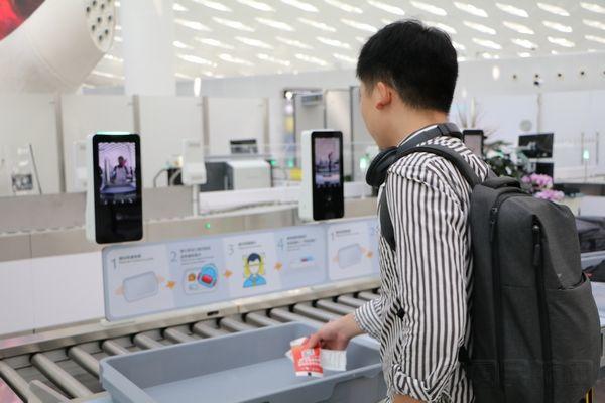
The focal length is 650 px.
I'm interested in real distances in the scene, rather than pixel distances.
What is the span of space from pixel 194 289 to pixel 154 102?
6.92 metres

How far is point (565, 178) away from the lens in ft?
31.7

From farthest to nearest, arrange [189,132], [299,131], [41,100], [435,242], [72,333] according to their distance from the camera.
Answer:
1. [299,131]
2. [189,132]
3. [41,100]
4. [72,333]
5. [435,242]

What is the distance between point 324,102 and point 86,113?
15.7 feet

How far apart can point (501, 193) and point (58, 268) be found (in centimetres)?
366

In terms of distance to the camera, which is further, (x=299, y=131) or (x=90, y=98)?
(x=299, y=131)

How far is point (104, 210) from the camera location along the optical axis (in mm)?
2393

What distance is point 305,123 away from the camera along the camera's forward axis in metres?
12.4

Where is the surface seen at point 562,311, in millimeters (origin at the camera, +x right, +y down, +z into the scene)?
(459, 195, 1158)

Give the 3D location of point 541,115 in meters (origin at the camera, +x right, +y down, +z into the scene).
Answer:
(4.01, -1.44, 10.96)

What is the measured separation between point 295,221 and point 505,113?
22.5 feet

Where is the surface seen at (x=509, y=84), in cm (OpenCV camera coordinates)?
(380, -215, 1201)

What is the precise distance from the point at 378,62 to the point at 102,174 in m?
1.41

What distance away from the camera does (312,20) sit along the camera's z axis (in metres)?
20.5

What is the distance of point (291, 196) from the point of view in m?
7.80

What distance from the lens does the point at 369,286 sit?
304 centimetres

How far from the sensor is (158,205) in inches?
227

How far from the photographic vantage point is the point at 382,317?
1.43 m

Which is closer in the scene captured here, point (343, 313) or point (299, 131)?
point (343, 313)

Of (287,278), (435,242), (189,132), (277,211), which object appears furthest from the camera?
(189,132)

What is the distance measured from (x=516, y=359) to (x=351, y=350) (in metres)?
1.01

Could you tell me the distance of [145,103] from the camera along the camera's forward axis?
29.5 feet

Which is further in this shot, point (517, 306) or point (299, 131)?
point (299, 131)
